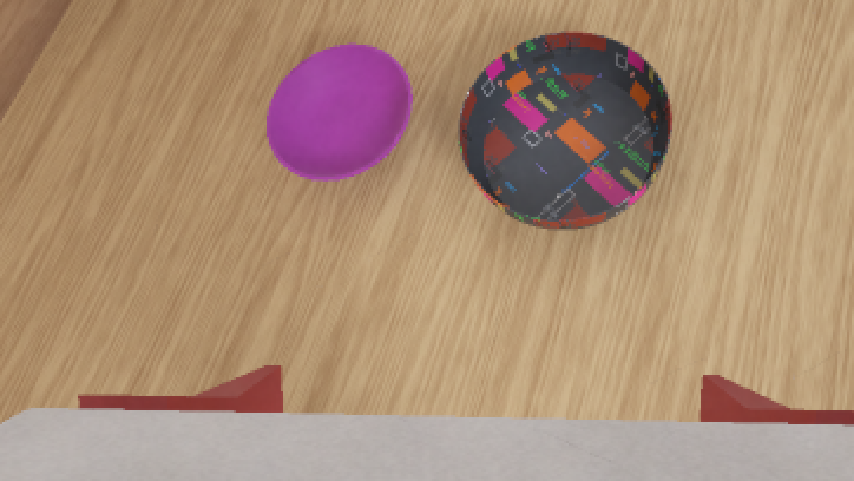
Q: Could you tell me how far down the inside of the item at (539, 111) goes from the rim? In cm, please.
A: 3.7
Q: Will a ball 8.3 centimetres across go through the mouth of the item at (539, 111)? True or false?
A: True
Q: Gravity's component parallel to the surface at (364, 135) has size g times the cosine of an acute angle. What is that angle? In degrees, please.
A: 89
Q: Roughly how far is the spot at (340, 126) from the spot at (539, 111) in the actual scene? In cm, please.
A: 15.2
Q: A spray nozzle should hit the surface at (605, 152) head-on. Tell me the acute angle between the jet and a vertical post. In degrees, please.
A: 0
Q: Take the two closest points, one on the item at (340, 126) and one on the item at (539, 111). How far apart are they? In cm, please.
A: 4.1
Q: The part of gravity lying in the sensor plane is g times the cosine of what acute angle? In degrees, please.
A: 65
